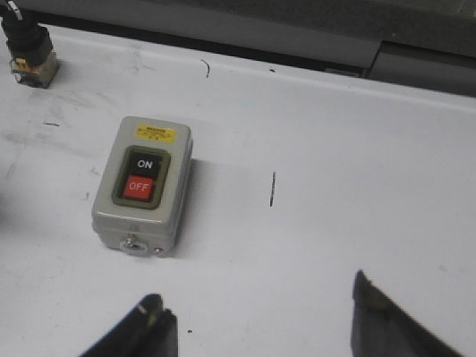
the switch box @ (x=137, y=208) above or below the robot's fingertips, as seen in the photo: above
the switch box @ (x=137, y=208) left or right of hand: left
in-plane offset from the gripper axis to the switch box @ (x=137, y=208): 85 mm left, 40 mm down
